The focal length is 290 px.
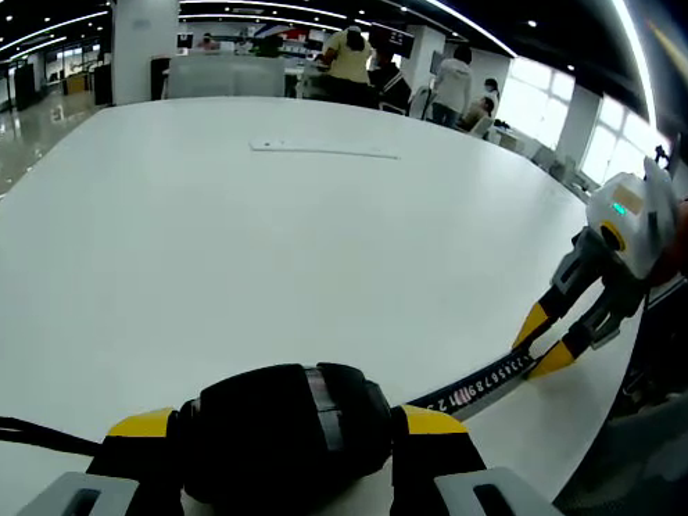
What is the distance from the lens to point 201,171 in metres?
0.354

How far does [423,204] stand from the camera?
40.6cm

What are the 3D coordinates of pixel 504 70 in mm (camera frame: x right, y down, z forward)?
(3633, -4039, 4742)

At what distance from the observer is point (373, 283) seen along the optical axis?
0.839ft

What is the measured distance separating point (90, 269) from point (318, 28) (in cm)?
645.0

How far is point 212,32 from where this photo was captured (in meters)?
3.925

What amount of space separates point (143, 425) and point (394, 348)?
171 millimetres

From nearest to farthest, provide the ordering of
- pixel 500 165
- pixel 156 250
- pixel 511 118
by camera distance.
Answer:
pixel 156 250 < pixel 500 165 < pixel 511 118

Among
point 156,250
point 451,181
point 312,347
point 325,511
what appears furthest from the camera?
point 451,181

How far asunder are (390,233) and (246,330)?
19.5 centimetres

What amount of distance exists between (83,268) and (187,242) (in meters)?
0.106

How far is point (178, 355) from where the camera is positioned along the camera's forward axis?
16.0cm

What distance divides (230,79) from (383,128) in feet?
2.032

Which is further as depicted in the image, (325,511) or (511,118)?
(511,118)

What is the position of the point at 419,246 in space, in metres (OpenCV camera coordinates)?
(0.084, -0.013, 0.319)

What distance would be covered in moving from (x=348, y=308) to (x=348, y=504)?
0.143 meters

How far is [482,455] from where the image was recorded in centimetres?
15.0

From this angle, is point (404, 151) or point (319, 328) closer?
point (319, 328)

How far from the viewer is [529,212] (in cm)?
53.3

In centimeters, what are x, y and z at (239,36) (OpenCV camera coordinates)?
(-181.8, -429.3, 421.1)

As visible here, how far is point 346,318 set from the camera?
0.219 m

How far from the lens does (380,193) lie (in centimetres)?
40.1

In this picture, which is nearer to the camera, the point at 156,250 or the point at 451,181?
the point at 156,250
